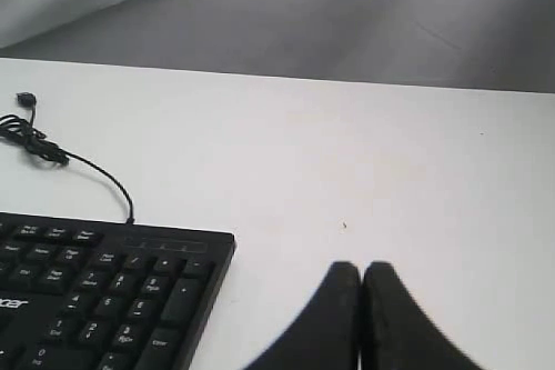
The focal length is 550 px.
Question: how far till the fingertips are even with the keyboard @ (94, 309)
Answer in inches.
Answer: Only counting the approach direction, the keyboard @ (94, 309) is forward of the fingertip plane by 6.8 in.

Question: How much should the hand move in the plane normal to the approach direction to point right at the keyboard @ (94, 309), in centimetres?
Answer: In the gripper's frame, pointing the fingers straight at the keyboard @ (94, 309) calls for a shift of 14.9 cm left and 10.9 cm down.

